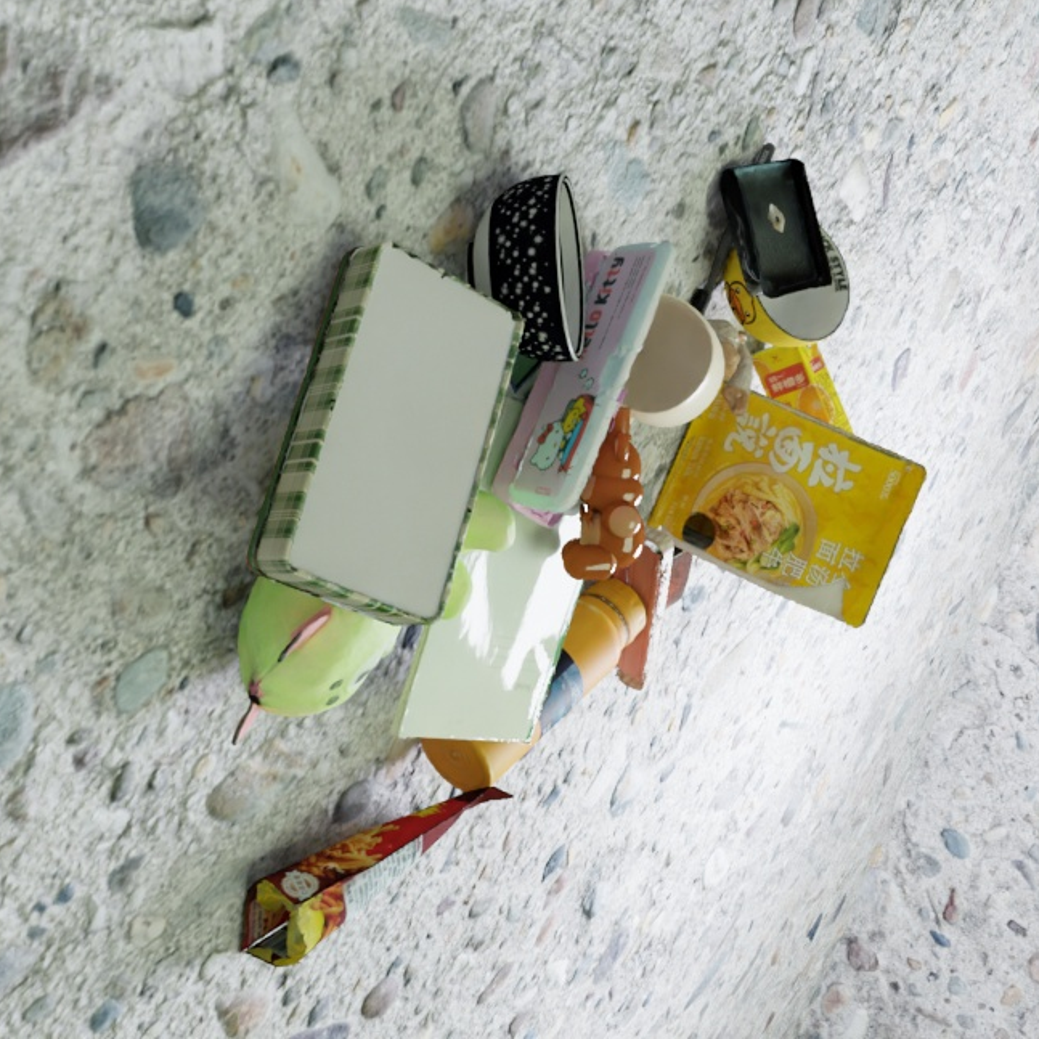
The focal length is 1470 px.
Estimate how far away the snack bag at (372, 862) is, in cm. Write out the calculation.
Edges: (264, 961), (491, 787)
True span ≈ 21.9 cm
Span in the image = √((491 − 264)² + (961 − 787)²) = 286 px
Depth = focal length × true span / span in the image = 1470 × 21.9 / 286 = 112.6 cm
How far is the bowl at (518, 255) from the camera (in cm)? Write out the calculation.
Edges: (531, 177), (537, 362)
True span ≈ 11.9 cm
Span in the image = √((537 − 531)² + (362 − 177)²) = 185 px
Depth = focal length × true span / span in the image = 1470 × 11.9 / 185 = 94.6 cm
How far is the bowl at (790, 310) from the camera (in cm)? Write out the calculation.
Edges: (724, 289), (850, 289)
True span ≈ 11.1 cm
Span in the image = 850 − 724 = 126 px
Depth = focal length × true span / span in the image = 1470 × 11.1 / 126 = 129.5 cm
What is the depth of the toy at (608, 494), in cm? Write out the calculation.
Edges: (628, 411), (571, 577)
True span ≈ 13.2 cm
Span in the image = √((628 − 571)² + (577 − 411)²) = 176 px
Depth = focal length × true span / span in the image = 1470 × 13.2 / 176 = 110.2 cm
